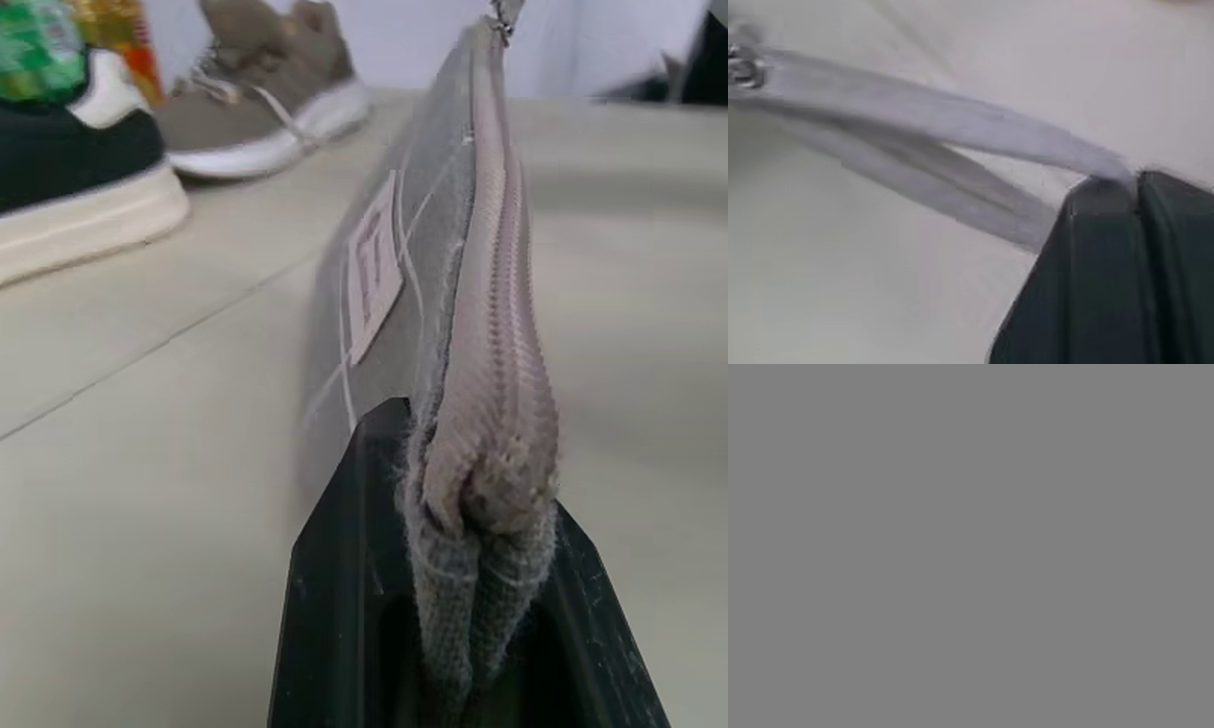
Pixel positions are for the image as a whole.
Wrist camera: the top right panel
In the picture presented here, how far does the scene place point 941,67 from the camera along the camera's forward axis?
0.852ft

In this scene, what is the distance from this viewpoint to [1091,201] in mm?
81

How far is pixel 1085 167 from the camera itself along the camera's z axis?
0.310 feet

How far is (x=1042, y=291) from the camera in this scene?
0.070 m

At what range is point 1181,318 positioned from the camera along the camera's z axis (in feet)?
0.214

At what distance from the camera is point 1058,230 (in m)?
0.077

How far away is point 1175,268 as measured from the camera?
0.228ft

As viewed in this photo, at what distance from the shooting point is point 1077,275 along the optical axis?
69 mm
